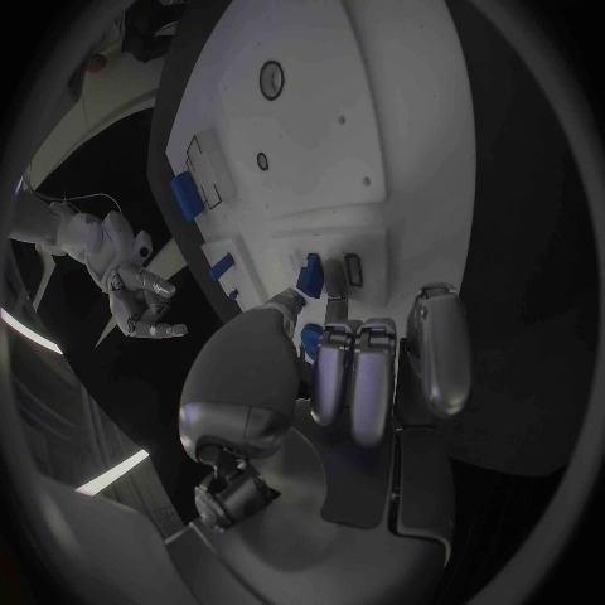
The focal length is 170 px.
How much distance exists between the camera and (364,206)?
0.331ft

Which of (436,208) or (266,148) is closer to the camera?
(436,208)

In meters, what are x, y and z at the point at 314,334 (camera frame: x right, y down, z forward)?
(0.011, 0.032, 0.217)

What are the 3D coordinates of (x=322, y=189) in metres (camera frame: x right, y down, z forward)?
(0.011, -0.061, 0.103)

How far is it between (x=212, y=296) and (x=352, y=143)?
1.960 feet

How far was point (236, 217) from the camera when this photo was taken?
0.632ft

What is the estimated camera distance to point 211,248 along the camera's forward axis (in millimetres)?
264

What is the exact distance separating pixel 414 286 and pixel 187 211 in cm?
29.1

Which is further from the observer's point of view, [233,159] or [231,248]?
[231,248]

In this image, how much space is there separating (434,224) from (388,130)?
0.165ft

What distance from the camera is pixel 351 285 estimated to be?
13.7 centimetres

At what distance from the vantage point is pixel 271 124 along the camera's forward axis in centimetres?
9.1

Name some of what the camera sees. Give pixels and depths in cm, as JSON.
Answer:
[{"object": "board", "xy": [378, 126], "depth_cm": 6.6}]

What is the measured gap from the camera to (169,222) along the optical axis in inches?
17.05

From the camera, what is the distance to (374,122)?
6.3cm

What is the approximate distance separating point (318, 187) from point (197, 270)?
1.773 feet

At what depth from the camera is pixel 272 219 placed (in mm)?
159
